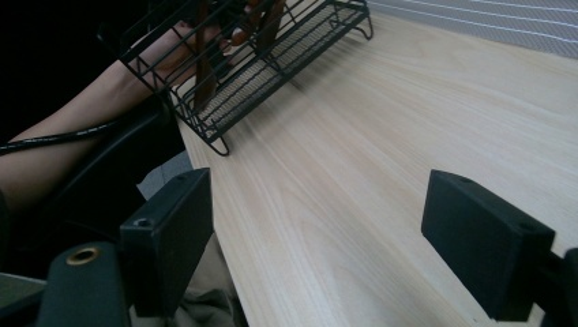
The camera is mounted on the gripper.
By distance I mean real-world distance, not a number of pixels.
- What's the length of the vector from the spot at pixel 391,218 to the spot at pixel 180,233?
- 14.6 centimeters
- Between the spot at pixel 30,138 and the spot at pixel 391,218, which is nearer the lens?
- the spot at pixel 391,218
- Measure the spot at pixel 318,240 to the spot at pixel 413,40, straight line.
- 20.4 centimeters
- how far is the spot at pixel 30,138 from the spot at pixel 146,263 in real life
- 41.9 centimeters
- Under 3 centimeters from the camera, the spot at pixel 146,263?
- no
